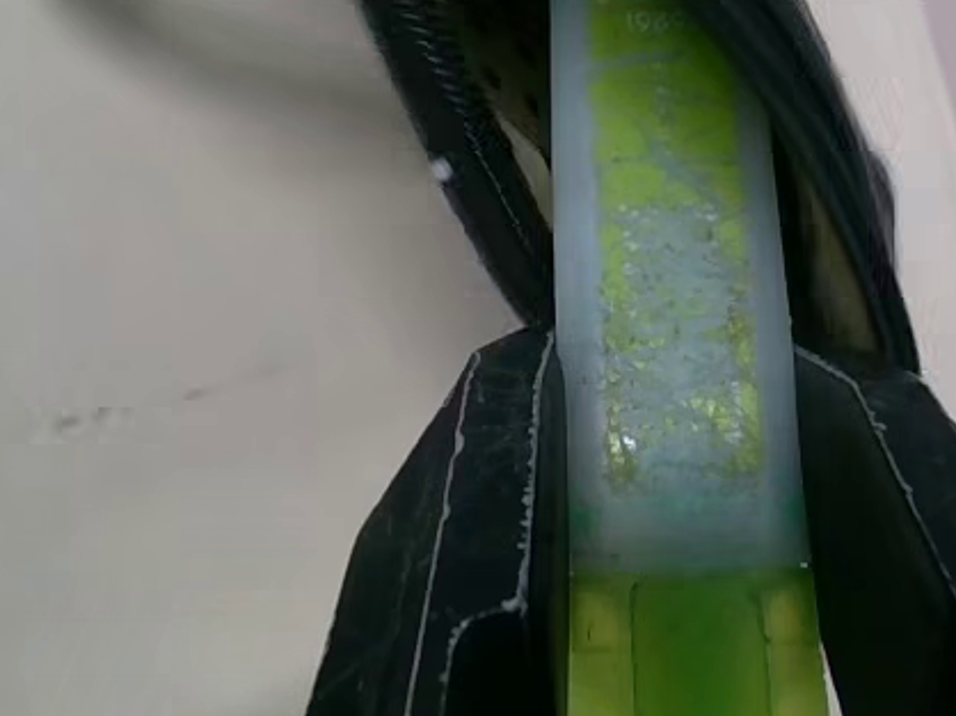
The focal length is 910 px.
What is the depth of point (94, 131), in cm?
14.0
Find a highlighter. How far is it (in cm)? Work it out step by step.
Position in the image: (671, 239)
Opposite edges: (561, 368), (795, 362)
Size in the image = sqrt((795 - 561)^2 + (368 - 362)^2) = 234 px
Actual size ≈ 2.3 cm
Distance = focal length * actual size / size in the image = 910 * 2.3 / 234 = 8.9 cm
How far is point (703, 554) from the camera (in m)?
0.083
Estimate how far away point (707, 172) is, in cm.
9.3
